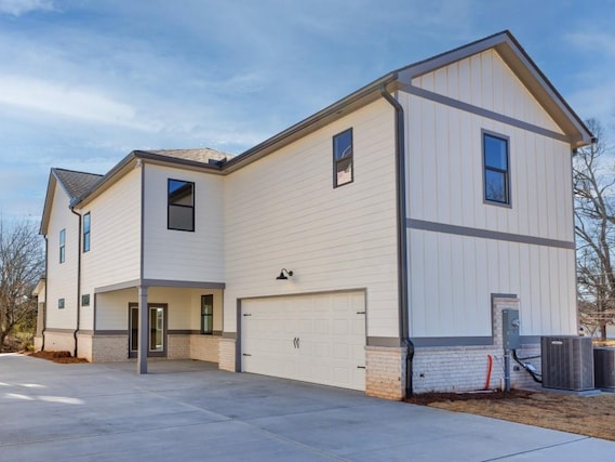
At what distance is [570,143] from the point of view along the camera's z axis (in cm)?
1435

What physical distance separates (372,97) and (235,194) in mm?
5958

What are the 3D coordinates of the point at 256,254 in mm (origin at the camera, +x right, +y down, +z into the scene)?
(-1273, 595, 14922)

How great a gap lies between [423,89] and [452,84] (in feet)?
2.96

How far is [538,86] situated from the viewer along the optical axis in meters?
13.2

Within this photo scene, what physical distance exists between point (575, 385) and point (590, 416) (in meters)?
2.45

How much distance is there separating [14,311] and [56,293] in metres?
6.27

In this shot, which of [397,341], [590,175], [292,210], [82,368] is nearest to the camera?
[397,341]

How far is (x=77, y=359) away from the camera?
19.4 meters

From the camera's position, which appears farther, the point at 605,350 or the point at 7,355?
the point at 7,355

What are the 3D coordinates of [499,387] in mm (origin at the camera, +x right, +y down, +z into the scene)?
(3727, 3036, 11579)

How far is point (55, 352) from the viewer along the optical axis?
22.0 metres

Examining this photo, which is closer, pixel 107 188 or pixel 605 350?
pixel 605 350

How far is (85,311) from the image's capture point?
20.1 metres

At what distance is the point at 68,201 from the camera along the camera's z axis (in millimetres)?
22723

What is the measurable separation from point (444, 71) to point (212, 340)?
36.0 feet

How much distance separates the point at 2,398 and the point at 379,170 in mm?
8054

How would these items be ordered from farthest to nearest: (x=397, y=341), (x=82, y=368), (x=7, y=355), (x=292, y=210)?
(x=7, y=355) → (x=82, y=368) → (x=292, y=210) → (x=397, y=341)

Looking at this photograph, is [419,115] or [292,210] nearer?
[419,115]

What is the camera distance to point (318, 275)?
41.6 feet

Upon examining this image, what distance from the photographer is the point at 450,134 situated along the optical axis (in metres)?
11.8

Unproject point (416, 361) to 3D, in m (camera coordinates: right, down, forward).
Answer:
(1.92, 2.30, 10.52)

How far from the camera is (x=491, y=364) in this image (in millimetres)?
11562
